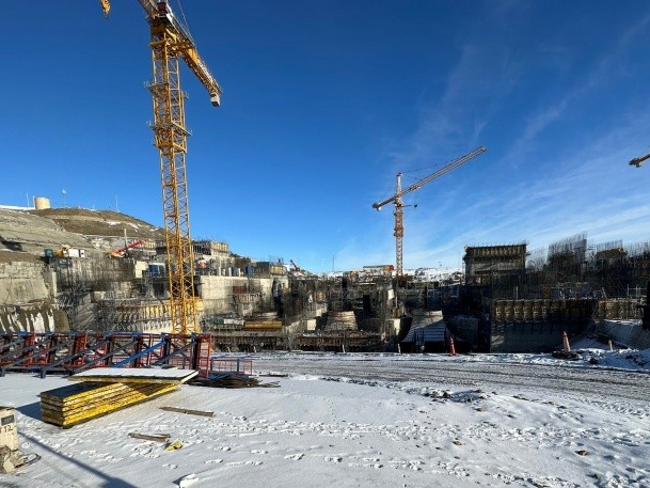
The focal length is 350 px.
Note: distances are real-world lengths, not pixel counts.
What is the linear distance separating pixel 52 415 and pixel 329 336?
61.1ft

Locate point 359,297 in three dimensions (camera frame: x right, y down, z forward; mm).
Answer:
(4603, 7050, 46182)

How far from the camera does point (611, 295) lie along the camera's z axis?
30.0 m

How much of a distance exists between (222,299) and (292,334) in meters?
16.8

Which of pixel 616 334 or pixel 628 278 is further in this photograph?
pixel 628 278

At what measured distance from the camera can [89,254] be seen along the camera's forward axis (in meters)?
46.5

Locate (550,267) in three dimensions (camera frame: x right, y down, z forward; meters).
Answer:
(25.01, 2.65, 37.85)

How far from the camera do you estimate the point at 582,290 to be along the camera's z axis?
29470 millimetres

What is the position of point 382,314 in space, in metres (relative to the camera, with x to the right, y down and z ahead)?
(5.16, 6.25, 30.96)

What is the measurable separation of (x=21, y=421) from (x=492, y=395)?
10.9 metres

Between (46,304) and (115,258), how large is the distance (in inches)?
720

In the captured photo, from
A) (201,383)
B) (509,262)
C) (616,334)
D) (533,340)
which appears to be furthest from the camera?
(509,262)

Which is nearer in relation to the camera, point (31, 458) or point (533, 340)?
point (31, 458)

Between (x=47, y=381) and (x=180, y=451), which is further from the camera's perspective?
(x=47, y=381)

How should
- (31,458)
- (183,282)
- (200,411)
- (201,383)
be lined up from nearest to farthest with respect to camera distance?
(31,458) < (200,411) < (201,383) < (183,282)

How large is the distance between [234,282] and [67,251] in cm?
1763

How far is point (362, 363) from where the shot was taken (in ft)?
51.9

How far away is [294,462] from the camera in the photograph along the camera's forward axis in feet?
18.3

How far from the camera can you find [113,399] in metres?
7.99

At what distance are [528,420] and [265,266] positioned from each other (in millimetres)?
55539

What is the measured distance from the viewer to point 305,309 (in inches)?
1504

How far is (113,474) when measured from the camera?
532cm

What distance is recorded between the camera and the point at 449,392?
33.5 feet
